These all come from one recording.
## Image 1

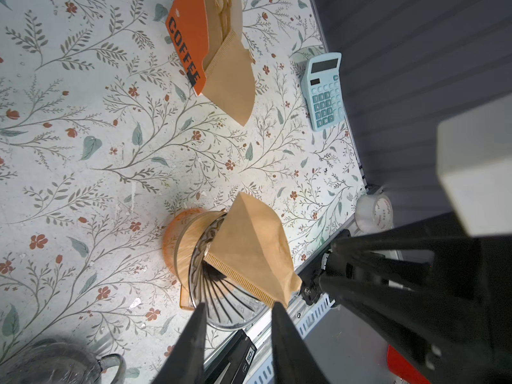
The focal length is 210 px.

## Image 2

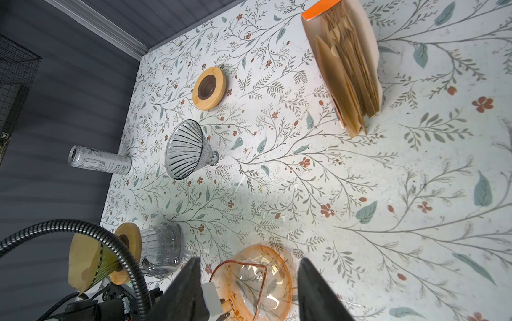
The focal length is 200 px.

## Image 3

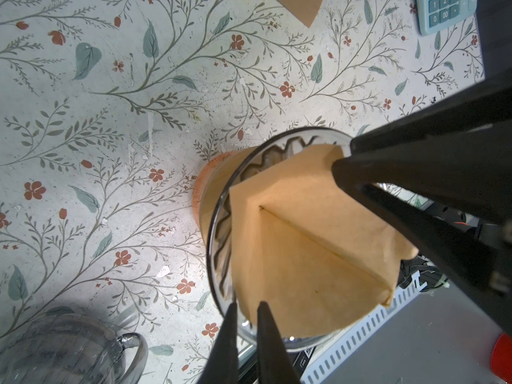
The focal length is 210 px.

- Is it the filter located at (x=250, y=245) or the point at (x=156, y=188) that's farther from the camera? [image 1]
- The point at (x=156, y=188), it's more distant.
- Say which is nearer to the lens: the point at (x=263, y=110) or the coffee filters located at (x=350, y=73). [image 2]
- Closer: the coffee filters located at (x=350, y=73)
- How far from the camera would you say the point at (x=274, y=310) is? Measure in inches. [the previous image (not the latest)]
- The camera is 12.0 inches from the point at (x=274, y=310).
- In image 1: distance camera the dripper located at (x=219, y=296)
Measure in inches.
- Maybe 9.0 inches.
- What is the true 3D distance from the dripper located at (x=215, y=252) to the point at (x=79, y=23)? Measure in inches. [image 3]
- 9.4 inches or so.
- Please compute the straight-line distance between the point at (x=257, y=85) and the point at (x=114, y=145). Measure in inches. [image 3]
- I get 6.6 inches.
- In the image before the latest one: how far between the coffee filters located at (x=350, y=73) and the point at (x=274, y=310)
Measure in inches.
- Around 12.9 inches, point to point.
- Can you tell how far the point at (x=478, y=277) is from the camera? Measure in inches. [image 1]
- Somewhere near 4.7 inches.
